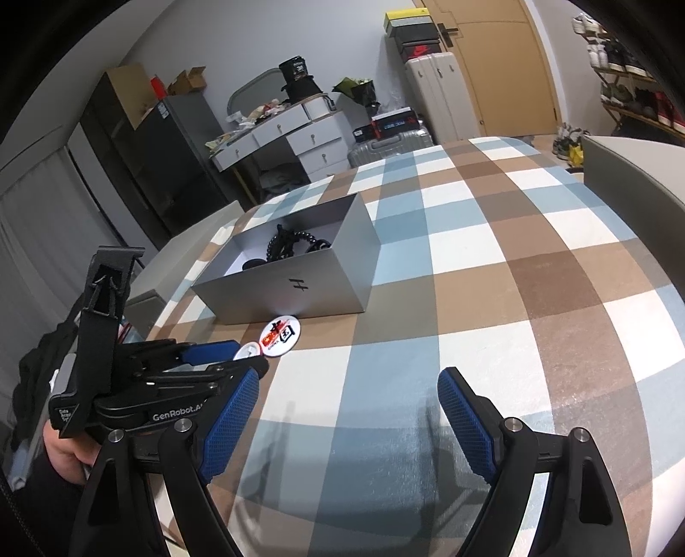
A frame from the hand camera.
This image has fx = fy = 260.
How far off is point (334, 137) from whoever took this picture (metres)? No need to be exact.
Its depth is about 1.43 m.
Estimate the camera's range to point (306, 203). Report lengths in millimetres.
Looks like 492 mm.
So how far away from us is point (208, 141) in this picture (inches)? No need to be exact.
That's 64 in.
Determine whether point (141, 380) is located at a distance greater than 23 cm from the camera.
nope
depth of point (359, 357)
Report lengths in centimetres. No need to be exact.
The camera is 18 cm from point (359, 357).
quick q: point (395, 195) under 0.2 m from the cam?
nope
